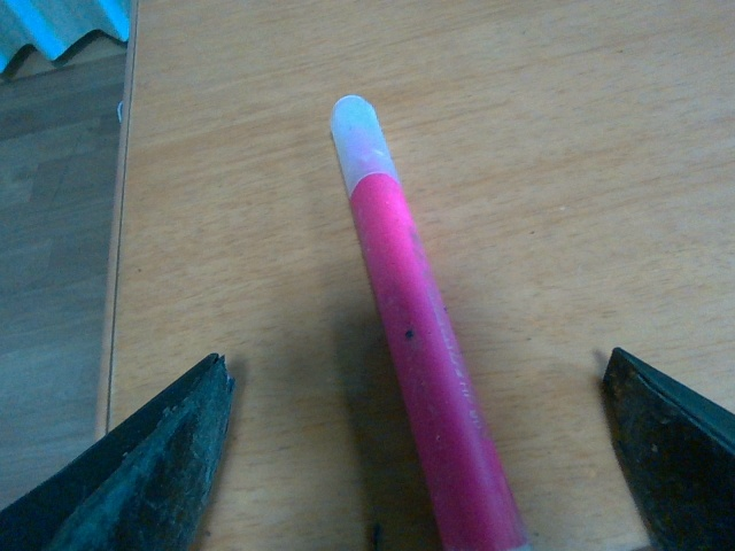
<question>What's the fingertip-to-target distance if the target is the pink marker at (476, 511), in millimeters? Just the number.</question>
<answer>30</answer>
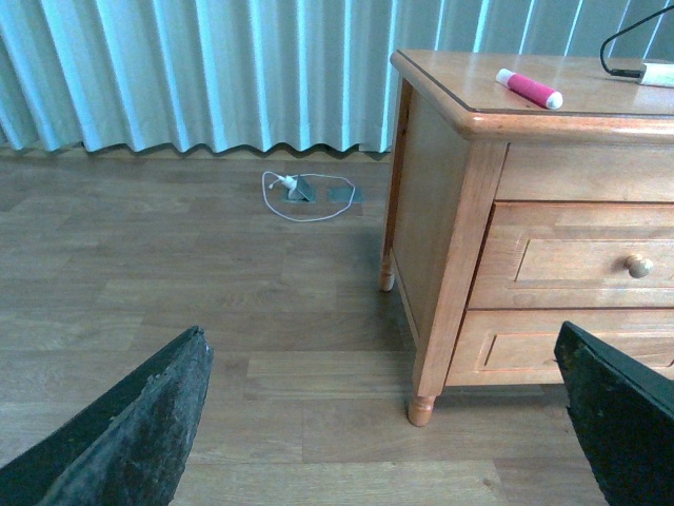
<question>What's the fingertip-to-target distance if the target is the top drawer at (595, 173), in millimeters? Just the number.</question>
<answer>431</answer>
